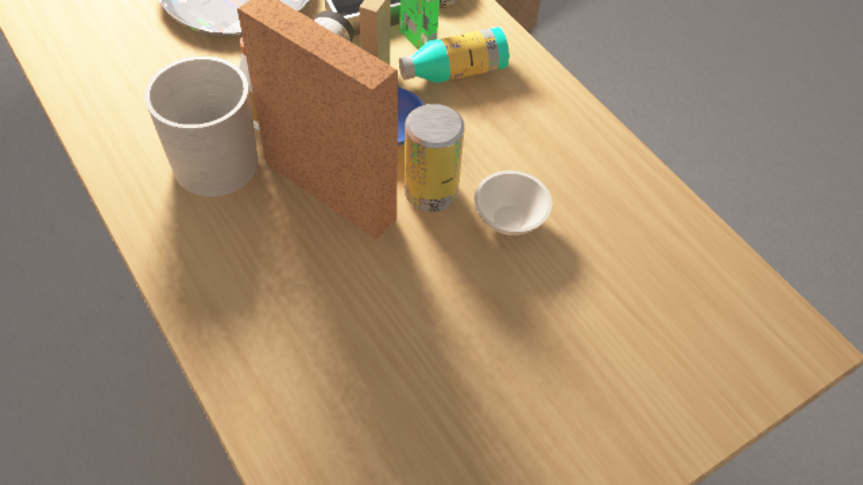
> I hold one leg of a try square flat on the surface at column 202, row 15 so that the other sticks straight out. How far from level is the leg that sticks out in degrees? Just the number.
90
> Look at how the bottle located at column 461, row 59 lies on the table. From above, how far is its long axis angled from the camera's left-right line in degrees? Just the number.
19
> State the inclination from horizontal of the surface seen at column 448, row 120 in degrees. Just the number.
0
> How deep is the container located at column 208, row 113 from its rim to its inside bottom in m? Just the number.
0.12
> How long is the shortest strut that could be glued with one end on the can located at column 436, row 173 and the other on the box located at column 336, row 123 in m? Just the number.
0.03
